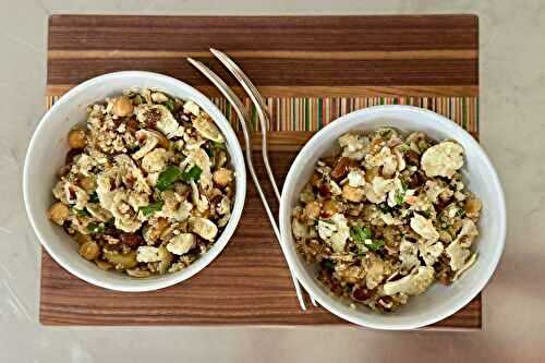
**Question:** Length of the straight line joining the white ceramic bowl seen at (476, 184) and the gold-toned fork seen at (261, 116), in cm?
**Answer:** 16.0 cm

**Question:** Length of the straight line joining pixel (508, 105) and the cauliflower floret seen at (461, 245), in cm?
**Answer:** 18.9 cm

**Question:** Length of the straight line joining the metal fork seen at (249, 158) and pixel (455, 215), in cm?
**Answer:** 15.2 cm

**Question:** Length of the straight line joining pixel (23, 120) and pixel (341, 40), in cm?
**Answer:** 26.7 cm

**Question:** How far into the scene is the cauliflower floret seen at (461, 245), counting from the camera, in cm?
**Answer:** 73.6 cm

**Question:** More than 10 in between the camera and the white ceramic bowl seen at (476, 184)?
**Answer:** yes

